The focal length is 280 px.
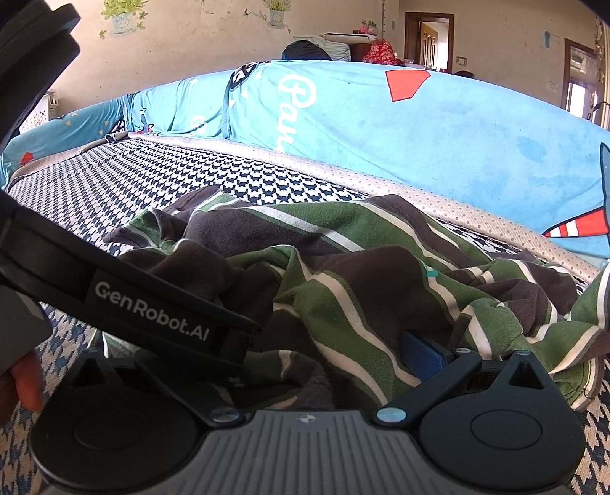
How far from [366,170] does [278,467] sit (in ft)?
1.174

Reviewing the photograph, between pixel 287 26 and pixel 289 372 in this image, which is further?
pixel 287 26

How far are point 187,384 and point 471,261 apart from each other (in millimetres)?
205

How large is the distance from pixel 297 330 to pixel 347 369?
0.103 ft

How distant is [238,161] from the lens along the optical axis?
0.429 meters

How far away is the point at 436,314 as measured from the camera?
145mm

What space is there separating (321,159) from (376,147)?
8.7cm

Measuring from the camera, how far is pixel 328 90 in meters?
0.356

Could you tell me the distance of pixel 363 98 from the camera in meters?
0.330

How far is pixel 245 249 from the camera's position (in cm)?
18.9

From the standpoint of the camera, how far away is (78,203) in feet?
1.198

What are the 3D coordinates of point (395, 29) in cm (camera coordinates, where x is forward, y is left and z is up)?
(258.1, -114.4, 303.6)

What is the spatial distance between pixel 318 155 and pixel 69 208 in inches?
16.84

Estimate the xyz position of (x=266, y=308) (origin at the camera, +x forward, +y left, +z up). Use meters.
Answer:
(0.157, 0.023, -0.025)

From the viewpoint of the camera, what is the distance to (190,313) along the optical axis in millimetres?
74

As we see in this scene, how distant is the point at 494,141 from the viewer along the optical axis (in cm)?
24.5

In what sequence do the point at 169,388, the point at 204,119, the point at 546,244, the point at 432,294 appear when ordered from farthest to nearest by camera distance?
the point at 204,119 > the point at 546,244 > the point at 432,294 > the point at 169,388

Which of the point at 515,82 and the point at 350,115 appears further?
the point at 515,82

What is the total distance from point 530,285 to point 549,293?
0.113ft

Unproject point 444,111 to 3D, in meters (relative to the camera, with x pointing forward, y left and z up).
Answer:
(0.272, -0.162, 0.181)

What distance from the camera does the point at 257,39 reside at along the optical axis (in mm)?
1657

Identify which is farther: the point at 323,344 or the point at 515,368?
the point at 323,344

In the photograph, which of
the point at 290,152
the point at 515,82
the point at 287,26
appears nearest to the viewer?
the point at 290,152
